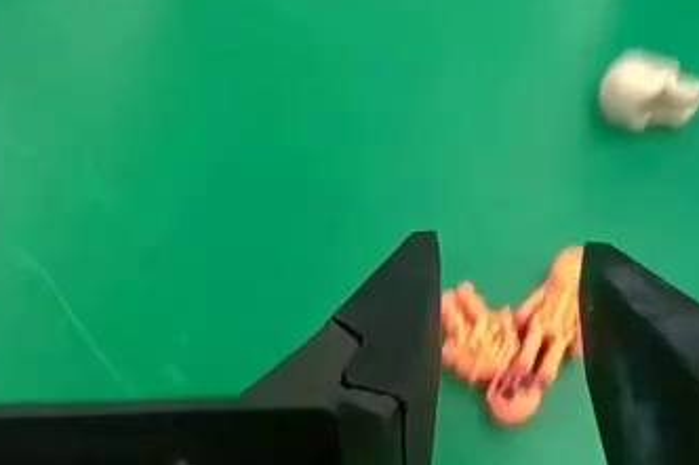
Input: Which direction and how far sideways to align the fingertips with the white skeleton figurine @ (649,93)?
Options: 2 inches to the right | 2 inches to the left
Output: 2 inches to the right
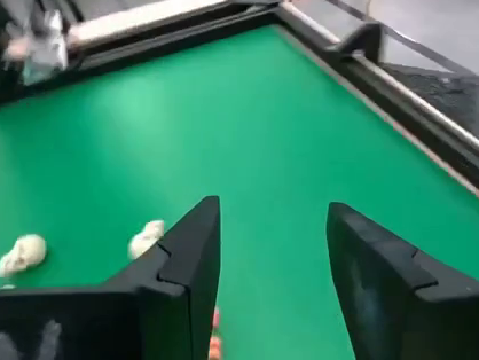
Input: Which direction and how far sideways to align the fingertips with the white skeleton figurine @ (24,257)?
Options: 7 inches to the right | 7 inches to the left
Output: 7 inches to the left
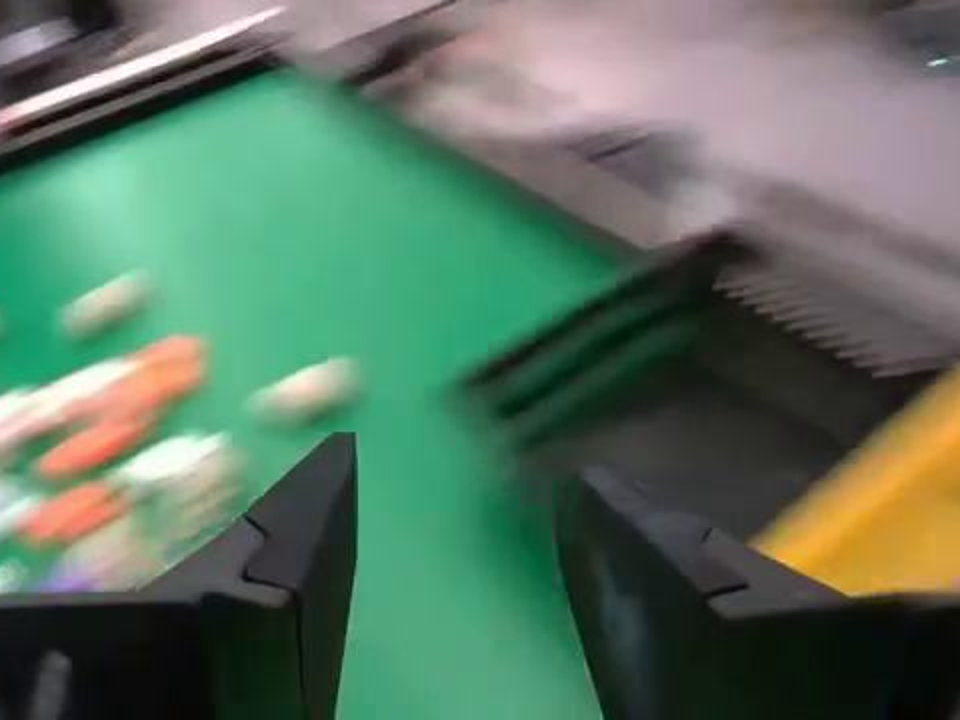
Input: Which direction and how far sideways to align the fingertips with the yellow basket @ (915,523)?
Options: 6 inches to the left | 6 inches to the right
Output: 6 inches to the right
